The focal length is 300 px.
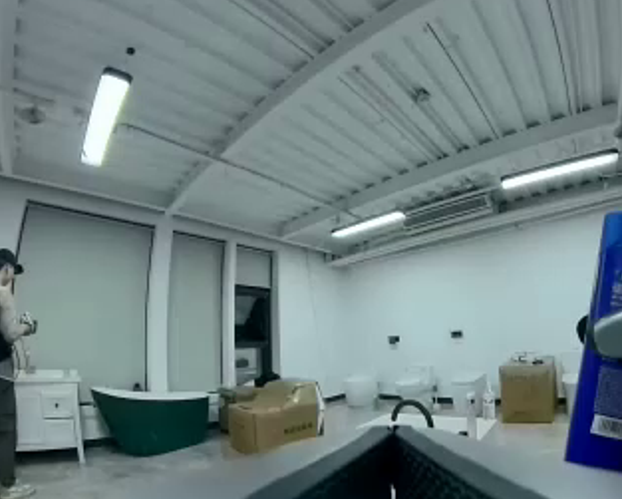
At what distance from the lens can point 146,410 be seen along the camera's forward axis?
2578 mm

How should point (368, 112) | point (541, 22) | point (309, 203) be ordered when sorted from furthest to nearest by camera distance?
point (309, 203)
point (368, 112)
point (541, 22)

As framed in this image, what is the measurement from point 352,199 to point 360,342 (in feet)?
8.862

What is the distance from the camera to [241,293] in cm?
453.2

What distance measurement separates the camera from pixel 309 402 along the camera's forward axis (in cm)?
287.0

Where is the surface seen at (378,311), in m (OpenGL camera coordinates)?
(1.142, -1.062, -4.964)

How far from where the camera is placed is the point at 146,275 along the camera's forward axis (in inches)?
145.53

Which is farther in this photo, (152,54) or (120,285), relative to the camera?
(120,285)

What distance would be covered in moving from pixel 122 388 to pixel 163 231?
76.83 inches

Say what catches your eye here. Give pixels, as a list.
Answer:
- bottle (613, 394)

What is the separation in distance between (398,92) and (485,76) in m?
0.677

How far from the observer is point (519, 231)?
11.474 ft

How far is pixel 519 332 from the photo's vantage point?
10.573 ft

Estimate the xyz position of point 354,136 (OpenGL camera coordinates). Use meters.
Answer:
(0.373, 1.055, -2.691)

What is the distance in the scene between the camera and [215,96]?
224.7 cm

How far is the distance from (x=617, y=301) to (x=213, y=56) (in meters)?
2.371

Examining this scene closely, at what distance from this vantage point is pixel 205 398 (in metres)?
3.111

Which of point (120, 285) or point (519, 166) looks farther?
point (120, 285)
